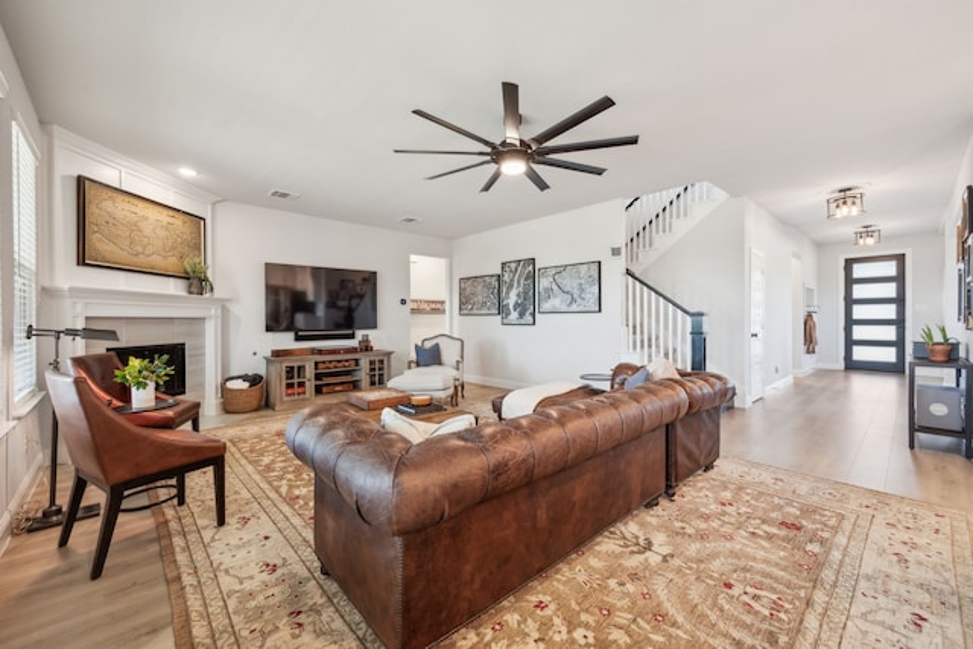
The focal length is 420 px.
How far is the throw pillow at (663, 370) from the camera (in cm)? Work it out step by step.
Edge pixels: (647, 369), (677, 369)
Actual size ≈ 20.9 cm
Size in pixels = 677 − 647 = 30 px
Distance from the camera = focal length × actual size / size in pixels = 420 × 20.9 / 30 = 292.6 cm
